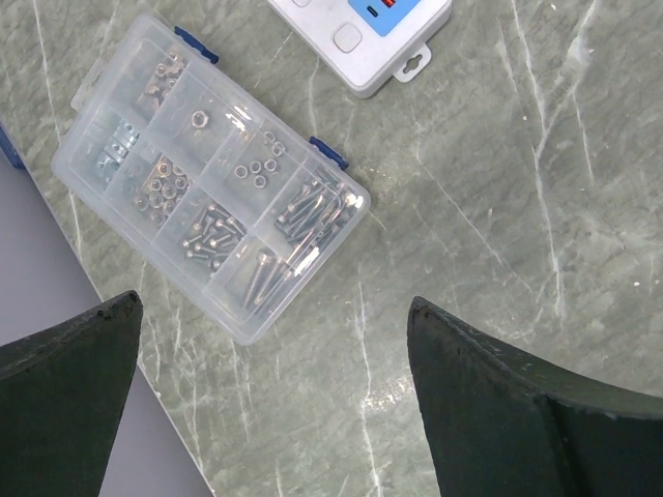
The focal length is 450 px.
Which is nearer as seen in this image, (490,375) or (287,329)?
(490,375)

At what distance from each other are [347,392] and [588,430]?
0.294 m

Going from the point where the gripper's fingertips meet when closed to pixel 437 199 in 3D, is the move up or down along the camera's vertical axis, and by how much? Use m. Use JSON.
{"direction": "up", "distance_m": 0.052}

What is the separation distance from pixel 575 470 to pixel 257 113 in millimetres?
280

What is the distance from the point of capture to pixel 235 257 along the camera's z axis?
30.1 cm

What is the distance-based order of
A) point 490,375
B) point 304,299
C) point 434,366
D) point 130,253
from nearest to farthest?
point 490,375 → point 434,366 → point 304,299 → point 130,253

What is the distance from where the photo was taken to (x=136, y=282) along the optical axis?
0.363 metres

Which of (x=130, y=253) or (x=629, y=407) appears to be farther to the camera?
(x=130, y=253)

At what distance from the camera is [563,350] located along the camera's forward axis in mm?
310

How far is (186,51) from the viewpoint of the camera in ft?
0.987

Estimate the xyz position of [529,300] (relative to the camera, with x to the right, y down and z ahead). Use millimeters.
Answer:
(132, 35, 311)

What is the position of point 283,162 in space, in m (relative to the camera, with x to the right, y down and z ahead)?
(-0.034, -0.060, 0.308)

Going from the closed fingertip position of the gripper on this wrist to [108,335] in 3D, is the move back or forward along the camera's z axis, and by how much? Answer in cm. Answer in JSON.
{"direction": "back", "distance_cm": 3.2}

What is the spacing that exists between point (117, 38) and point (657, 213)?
0.400 m

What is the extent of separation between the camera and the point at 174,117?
300 millimetres

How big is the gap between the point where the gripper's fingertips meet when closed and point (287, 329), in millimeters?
200

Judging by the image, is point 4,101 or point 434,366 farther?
point 4,101

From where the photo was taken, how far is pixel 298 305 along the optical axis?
33.9 cm

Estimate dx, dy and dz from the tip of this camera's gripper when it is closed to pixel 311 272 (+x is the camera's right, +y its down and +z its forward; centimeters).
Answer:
(0.6, -0.2, 14.9)

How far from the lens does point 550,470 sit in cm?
6.9

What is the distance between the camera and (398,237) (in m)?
0.321

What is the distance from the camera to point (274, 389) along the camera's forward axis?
0.351m

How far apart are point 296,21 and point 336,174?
0.102m

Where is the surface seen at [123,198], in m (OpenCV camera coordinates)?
(-0.149, -0.036, 0.309)

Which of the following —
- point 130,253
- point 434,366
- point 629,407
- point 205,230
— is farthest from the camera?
point 130,253

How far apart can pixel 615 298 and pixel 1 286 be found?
0.439m

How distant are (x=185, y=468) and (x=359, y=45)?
368mm
